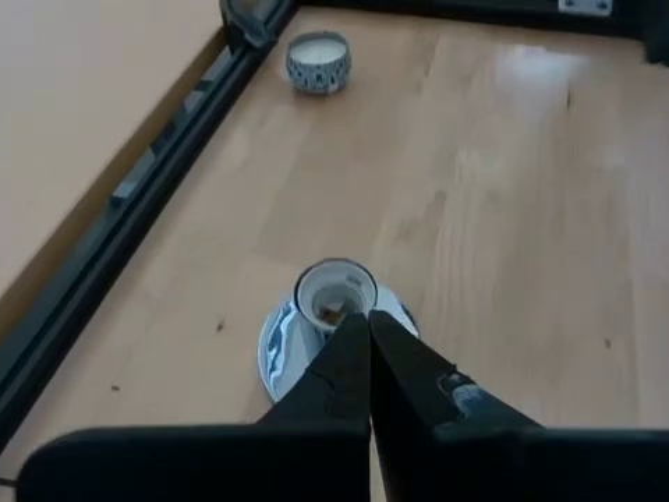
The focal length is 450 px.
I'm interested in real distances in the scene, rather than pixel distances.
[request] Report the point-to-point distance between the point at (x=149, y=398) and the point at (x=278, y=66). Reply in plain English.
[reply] The real-world distance between the point at (x=149, y=398) and the point at (x=278, y=66) is approximately 35.7 cm.
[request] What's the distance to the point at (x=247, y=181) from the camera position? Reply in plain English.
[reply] The point at (x=247, y=181) is at a depth of 38.2 cm.
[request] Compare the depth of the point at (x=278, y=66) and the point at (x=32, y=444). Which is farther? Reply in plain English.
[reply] Out of the point at (x=278, y=66) and the point at (x=32, y=444), the one further from the camera is the point at (x=278, y=66).
